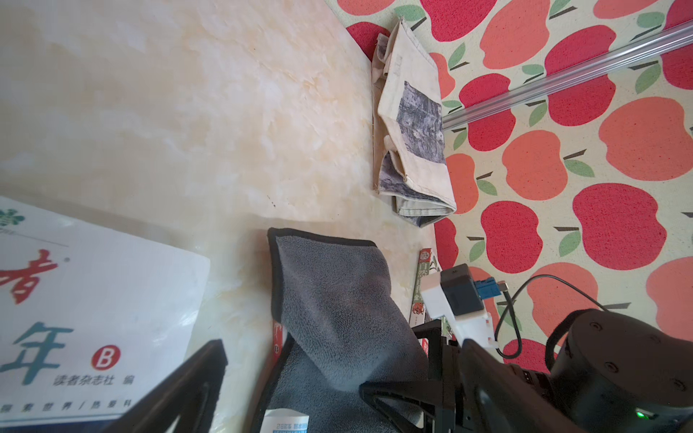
Relative to the camera, the white magazine cover located at <93, 285> sits at a depth of 12.7 centimetres.
Between the spot at <579, 358> and the spot at <239, 387>, the one lying at greater depth is the spot at <239, 387>.
Ranking the spot at <108, 319> and the spot at <263, 270> by depth, the farther comes out as the spot at <263, 270>.
The camera is separated from the spot at <456, 166> by 79.1 centimetres.
The z-distance from the camera to the spot at <79, 109> is 15.0 centimetres.
Judging by eye, the spot at <604, 223> is 56.1 centimetres from the camera.
